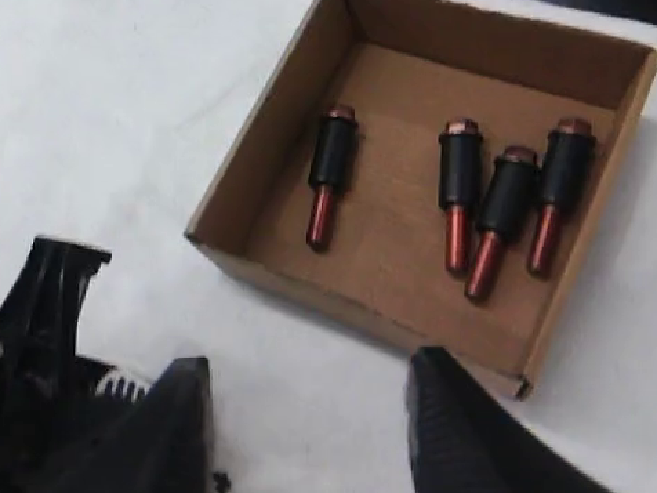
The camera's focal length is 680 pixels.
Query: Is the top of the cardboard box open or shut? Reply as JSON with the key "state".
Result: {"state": "open"}
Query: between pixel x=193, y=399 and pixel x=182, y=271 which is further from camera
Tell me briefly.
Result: Pixel x=182, y=271, by depth.
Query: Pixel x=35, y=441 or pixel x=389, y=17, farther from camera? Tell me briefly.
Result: Pixel x=389, y=17, I'd say.
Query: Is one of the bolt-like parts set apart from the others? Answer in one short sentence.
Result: Yes, the one on the left is apart from the rest.
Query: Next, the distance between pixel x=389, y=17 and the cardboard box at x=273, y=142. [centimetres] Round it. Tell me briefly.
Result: approx 9 cm
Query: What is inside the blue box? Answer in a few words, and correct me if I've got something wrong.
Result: The box is brown; it holds bolt-like parts.
